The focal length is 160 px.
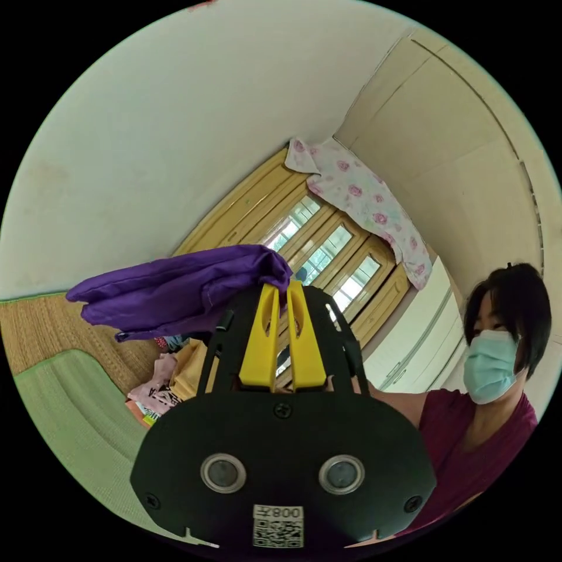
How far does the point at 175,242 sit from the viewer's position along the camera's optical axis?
4.750 ft

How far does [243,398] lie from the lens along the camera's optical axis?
0.049 metres

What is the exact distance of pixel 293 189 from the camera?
1.593 m

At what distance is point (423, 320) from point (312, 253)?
198.7cm

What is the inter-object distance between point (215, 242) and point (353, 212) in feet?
4.937

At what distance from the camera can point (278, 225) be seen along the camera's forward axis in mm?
1636

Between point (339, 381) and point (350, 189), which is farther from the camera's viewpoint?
point (350, 189)

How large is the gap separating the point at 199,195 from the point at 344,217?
1.523 metres

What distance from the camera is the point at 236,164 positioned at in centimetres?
126.4

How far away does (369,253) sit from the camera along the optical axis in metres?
1.775

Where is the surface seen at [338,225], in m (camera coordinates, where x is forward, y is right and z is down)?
(1.718, 0.624, -0.686)

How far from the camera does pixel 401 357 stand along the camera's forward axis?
1909mm

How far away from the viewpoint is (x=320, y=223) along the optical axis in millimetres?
1687

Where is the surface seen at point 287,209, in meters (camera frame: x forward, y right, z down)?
(1.600, 0.047, -0.790)

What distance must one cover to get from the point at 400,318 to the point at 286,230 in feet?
6.061

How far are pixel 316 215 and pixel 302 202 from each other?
20.3cm

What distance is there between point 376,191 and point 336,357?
7.427 ft

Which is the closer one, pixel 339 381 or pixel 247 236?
pixel 339 381

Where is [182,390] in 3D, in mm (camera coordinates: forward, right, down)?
(426, -337, 349)

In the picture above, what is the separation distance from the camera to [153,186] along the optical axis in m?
0.730
